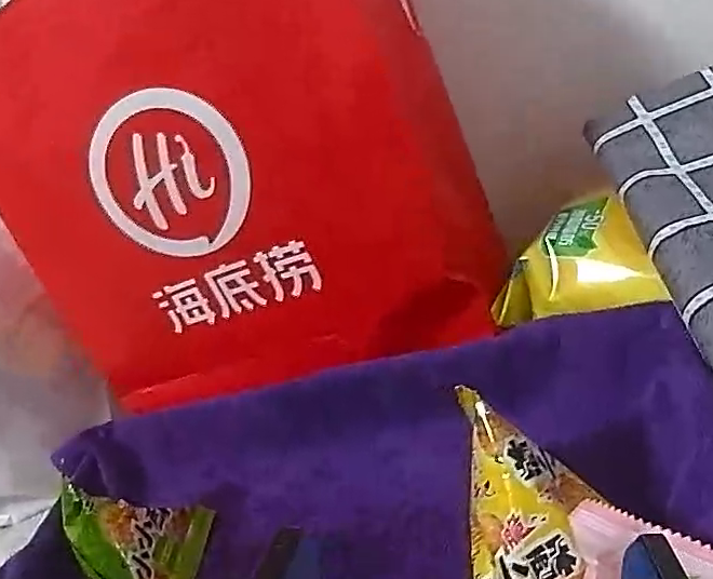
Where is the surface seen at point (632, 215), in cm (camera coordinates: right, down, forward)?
(12.2, -3.6, 28.0)

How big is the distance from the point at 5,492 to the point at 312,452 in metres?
0.235

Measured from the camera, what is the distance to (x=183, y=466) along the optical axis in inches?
14.07

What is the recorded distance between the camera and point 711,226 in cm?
24.7

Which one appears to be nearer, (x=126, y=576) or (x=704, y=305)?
(x=704, y=305)

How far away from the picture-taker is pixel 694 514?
6.77 inches

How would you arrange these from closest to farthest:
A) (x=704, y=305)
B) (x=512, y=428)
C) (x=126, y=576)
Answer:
1. (x=512, y=428)
2. (x=704, y=305)
3. (x=126, y=576)

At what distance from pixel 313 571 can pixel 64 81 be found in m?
0.261

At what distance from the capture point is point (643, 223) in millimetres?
270

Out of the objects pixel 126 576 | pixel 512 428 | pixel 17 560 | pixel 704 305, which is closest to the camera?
pixel 512 428

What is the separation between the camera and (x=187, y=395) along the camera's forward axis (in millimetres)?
364

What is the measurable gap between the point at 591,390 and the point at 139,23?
0.816 ft

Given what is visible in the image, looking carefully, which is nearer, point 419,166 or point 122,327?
point 419,166

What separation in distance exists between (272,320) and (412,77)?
0.434 feet

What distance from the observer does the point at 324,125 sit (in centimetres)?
27.2

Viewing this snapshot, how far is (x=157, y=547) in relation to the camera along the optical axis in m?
0.282

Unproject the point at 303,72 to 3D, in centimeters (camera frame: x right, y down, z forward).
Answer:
(-2.4, -8.8, 26.2)

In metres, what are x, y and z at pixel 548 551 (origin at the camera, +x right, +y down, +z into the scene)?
(0.056, 0.078, 0.182)

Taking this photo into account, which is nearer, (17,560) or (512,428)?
(512,428)

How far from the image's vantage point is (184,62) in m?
0.267

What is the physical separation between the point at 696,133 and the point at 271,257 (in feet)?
0.689

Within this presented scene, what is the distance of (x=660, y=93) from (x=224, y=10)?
0.706 feet

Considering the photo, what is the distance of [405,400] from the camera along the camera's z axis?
1.003 feet
